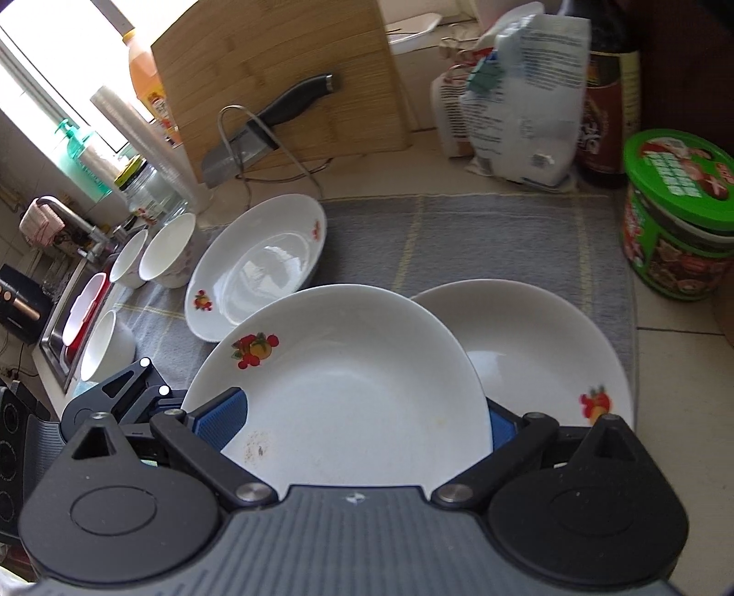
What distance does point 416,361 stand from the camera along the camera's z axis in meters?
0.14

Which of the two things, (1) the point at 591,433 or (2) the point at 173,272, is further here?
(2) the point at 173,272

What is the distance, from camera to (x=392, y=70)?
0.765ft

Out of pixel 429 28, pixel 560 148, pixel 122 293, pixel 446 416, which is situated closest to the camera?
pixel 446 416

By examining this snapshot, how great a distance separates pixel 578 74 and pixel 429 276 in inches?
7.60

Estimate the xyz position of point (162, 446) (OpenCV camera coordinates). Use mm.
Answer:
(-56, 38, 82)

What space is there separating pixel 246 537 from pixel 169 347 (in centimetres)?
38.8

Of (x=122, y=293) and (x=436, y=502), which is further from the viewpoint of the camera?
(x=122, y=293)

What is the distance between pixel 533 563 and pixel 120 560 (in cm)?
6.2

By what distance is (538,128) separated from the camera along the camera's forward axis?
20.5cm

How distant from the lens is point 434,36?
262mm

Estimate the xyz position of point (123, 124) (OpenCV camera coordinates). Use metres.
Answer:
(-0.358, -0.292, 0.376)

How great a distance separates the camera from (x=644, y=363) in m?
0.15

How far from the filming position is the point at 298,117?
0.30m

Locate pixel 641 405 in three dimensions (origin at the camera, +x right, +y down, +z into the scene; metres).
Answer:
(0.168, 0.054, 0.143)

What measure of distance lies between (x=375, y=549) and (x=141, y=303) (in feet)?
1.79

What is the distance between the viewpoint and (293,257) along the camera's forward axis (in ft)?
1.10

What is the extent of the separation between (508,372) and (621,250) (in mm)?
131

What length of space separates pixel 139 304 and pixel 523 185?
0.55m

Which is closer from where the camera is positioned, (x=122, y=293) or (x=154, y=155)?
(x=154, y=155)

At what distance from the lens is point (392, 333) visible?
14.5 centimetres

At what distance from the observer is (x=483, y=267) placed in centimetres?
24.0

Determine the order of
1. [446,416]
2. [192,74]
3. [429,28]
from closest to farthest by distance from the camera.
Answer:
[446,416] < [429,28] < [192,74]
